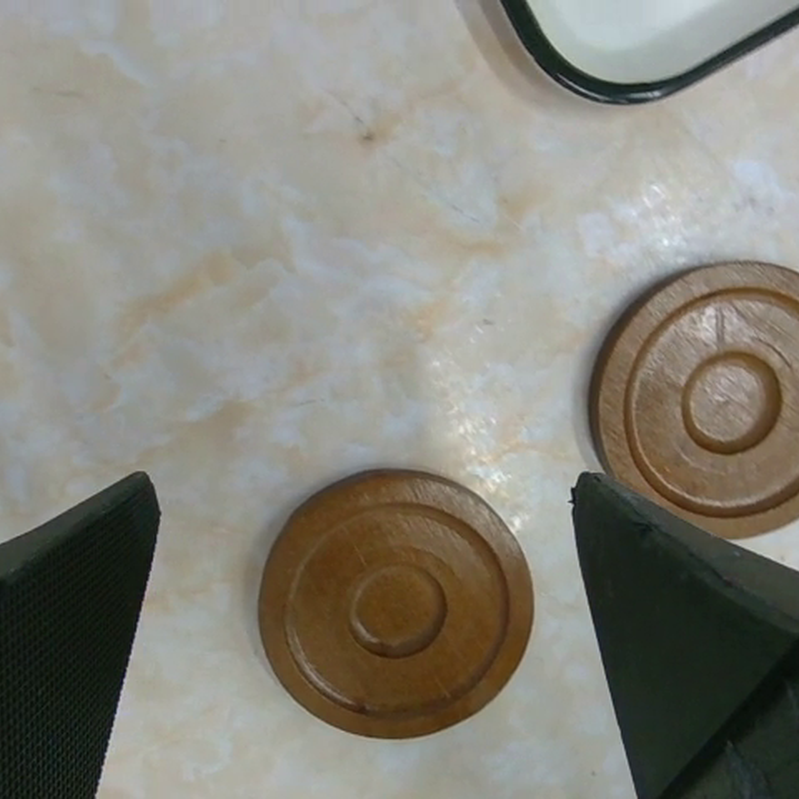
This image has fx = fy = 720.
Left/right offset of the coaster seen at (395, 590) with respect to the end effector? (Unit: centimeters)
1.2 centimeters right
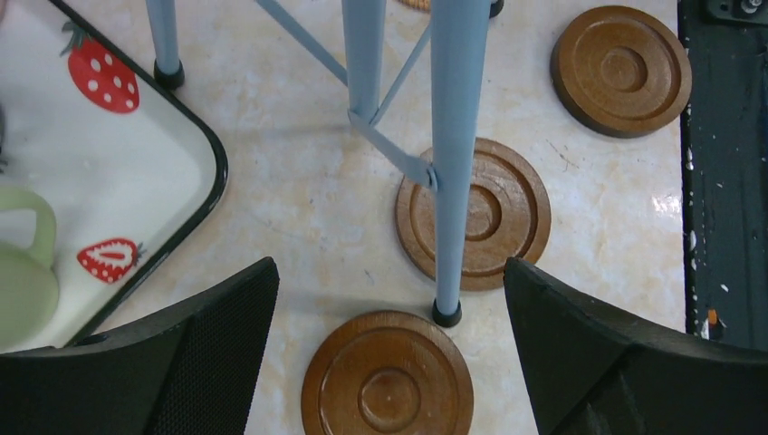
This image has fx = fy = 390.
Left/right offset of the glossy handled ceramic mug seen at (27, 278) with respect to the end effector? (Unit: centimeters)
21.2 centimeters left
